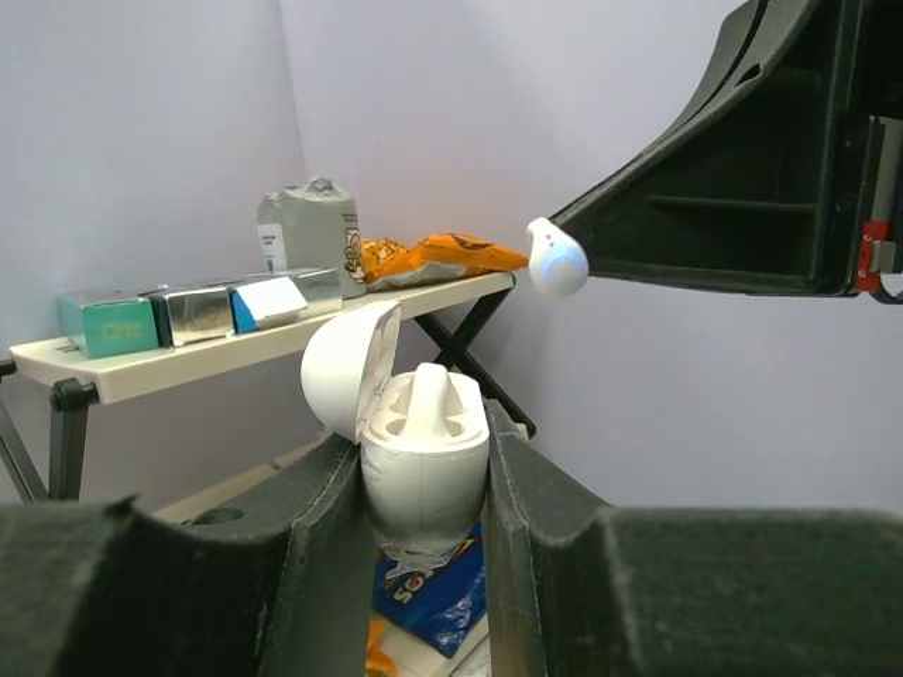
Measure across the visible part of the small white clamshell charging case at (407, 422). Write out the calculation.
Physical size ≈ 4.9 cm
Edge pixels: (351, 312), (465, 536)
Size in the image = √((465 − 351)² + (536 − 312)²) = 251 px
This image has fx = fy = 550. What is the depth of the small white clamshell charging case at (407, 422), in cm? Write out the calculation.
Depth = focal length × physical size / size in the image = 550 × 4.9 / 251 = 10.7 cm
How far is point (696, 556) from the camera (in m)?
0.032
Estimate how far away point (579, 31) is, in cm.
64.2
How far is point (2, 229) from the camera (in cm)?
50.6
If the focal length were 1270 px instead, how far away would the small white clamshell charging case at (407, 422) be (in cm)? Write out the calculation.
Depth = focal length × physical size / size in the image = 1270 × 4.9 / 251 = 24.8 cm
